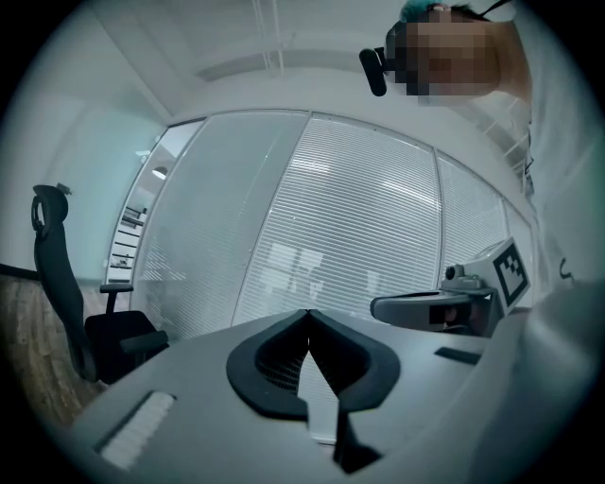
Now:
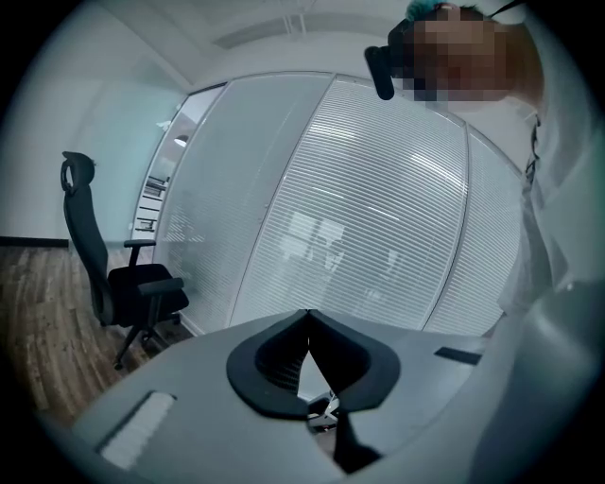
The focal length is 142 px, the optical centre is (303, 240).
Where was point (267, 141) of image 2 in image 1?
[245, 174]
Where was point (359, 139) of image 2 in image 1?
[336, 171]
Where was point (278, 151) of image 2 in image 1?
[257, 185]
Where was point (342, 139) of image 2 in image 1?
[321, 172]
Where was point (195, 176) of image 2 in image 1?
[171, 209]
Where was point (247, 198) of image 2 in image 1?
[227, 234]
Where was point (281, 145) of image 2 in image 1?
[259, 178]
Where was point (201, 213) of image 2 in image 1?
[180, 250]
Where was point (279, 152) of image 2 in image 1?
[258, 186]
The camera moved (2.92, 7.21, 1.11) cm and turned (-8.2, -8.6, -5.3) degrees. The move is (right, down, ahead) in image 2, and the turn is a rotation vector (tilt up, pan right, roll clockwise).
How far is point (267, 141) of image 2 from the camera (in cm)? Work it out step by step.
Match in image 1: (245, 174)
Lens distortion: too large to triangulate
Depth ≈ 83.3 cm
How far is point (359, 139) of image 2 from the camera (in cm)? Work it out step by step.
Match in image 1: (336, 171)
Lens distortion: too large to triangulate
Depth ≈ 71.6 cm
